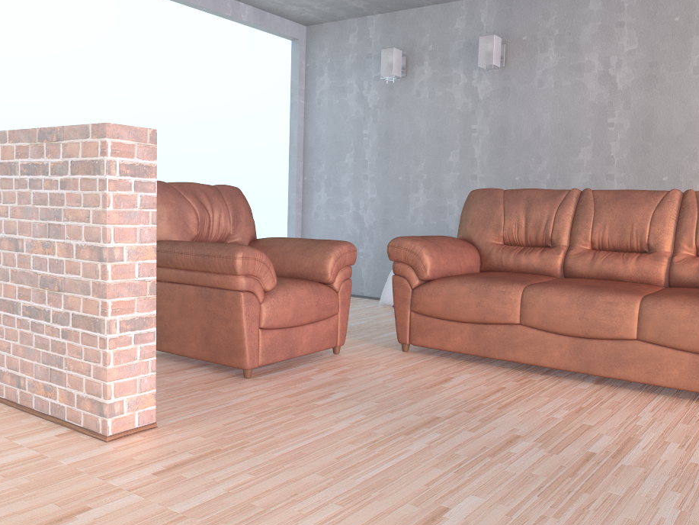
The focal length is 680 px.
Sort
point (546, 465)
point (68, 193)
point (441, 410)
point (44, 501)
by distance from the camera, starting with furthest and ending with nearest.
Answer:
point (441, 410) > point (68, 193) > point (546, 465) > point (44, 501)

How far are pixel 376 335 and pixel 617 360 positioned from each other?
1.60 meters

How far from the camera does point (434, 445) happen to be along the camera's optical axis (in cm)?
233

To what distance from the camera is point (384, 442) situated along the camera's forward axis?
7.67 ft

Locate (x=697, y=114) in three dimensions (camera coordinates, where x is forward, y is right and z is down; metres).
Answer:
(4.45, 2.29, -0.97)

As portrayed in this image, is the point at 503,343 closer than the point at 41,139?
No

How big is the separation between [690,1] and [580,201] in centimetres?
168

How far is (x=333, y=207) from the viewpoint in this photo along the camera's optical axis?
6.24 m

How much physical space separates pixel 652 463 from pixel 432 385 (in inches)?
43.2

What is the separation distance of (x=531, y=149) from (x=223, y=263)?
2.97 m

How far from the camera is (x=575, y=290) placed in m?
3.27

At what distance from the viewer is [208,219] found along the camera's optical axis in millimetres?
3704

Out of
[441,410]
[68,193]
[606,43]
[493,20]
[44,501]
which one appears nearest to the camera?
[44,501]

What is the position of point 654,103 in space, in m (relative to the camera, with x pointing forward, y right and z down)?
(4.60, 2.07, -1.08)

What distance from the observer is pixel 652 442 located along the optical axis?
7.97 ft

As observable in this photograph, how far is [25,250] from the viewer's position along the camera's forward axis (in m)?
2.51

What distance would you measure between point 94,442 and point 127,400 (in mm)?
170

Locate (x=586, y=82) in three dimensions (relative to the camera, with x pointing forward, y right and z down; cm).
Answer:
(485, 170, -129)

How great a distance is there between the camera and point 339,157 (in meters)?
6.17

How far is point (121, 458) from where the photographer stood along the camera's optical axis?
83.8 inches

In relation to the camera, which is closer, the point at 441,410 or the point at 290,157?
the point at 441,410

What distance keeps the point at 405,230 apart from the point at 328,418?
3366mm

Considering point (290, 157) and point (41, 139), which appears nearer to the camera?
point (41, 139)
